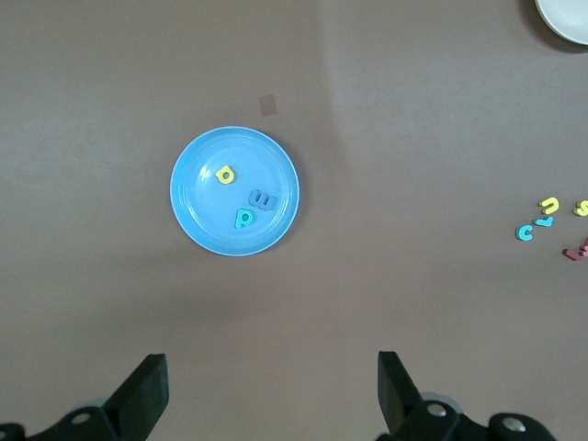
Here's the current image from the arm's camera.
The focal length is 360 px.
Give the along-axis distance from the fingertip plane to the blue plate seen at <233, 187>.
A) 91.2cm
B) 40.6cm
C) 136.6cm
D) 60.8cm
B
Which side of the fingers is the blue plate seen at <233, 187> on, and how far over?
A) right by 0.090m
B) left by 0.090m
B
